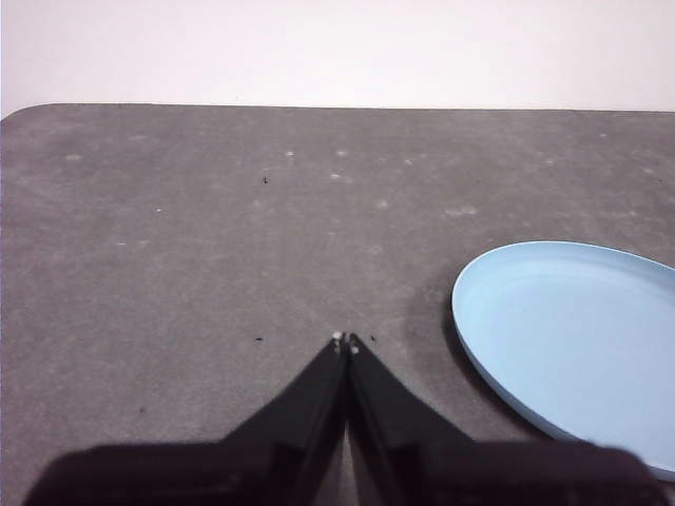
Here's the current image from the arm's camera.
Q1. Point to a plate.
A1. (576, 336)

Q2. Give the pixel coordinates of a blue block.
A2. blue block not found

